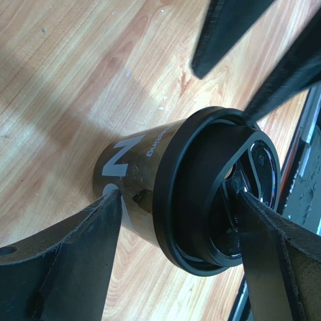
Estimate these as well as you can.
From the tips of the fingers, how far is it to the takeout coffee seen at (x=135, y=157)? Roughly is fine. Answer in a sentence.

The distance separating the takeout coffee seen at (x=135, y=157) from the fingertips is 34 mm.

